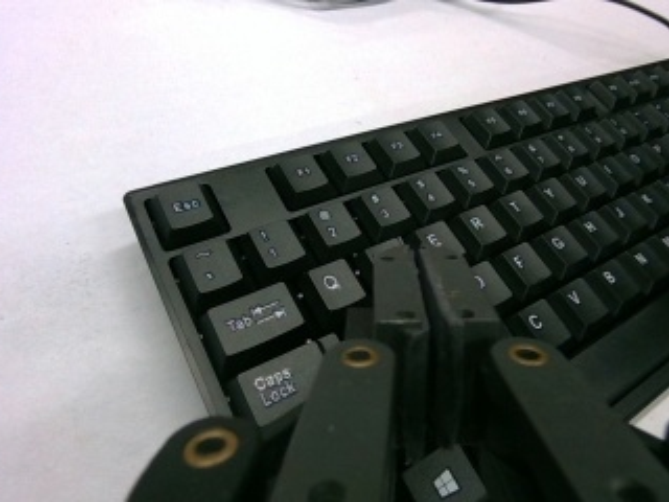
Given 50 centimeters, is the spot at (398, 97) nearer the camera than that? yes
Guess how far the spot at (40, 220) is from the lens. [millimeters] 148 millimeters
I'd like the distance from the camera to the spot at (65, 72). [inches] 7.4 inches
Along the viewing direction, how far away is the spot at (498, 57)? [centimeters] 25.0 centimeters
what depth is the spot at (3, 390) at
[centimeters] 12.0 centimeters
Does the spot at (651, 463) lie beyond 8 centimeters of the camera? no
